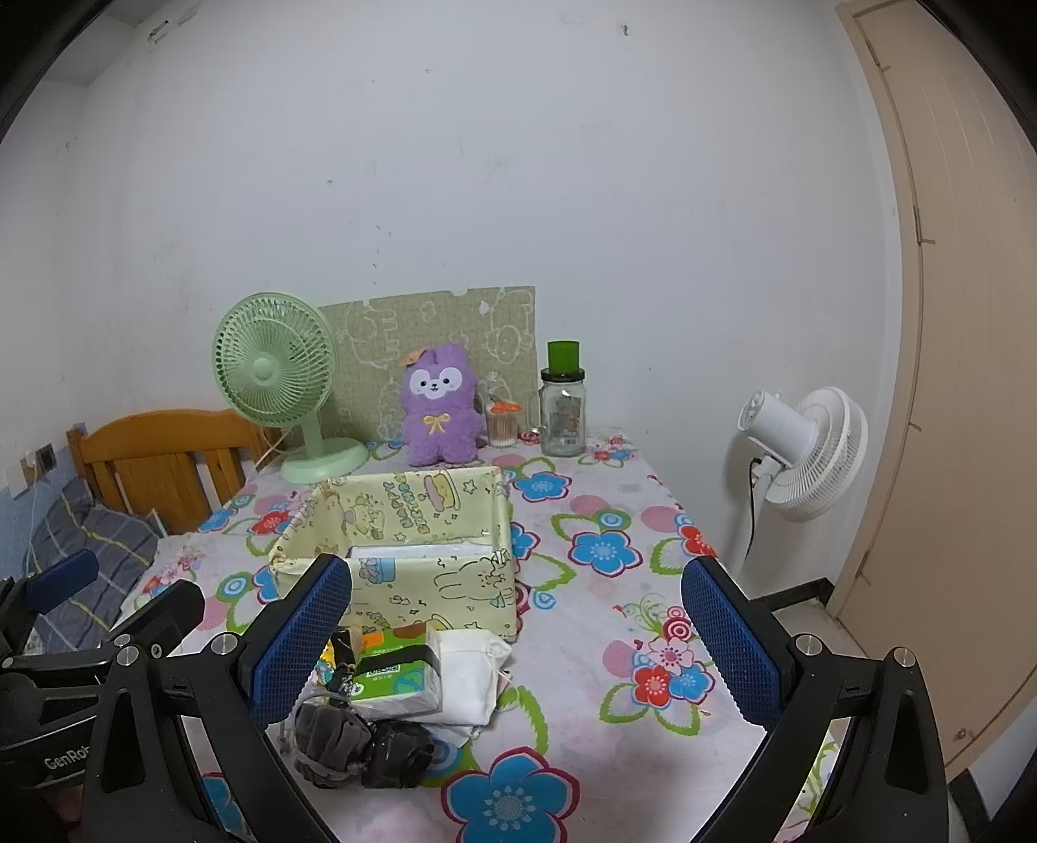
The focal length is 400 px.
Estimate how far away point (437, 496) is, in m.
0.41
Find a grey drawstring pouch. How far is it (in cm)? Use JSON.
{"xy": [326, 736], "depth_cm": 17.0}
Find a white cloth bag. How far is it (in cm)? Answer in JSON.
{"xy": [470, 674], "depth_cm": 23.4}
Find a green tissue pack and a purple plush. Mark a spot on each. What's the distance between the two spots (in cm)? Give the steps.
Green tissue pack: at (391, 672), depth ≈ 21.3 cm
Purple plush: at (440, 404), depth ≈ 64.4 cm
Offset in the image plane ≈ 21.2 cm
Depth offset = 64.4 - 21.3 = 43.1 cm
Total distance = √(offset in the image plane² + depth offset²) = √(21.2² + 43.1²) = 48.0 cm
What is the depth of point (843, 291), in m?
0.70
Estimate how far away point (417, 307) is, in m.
0.70
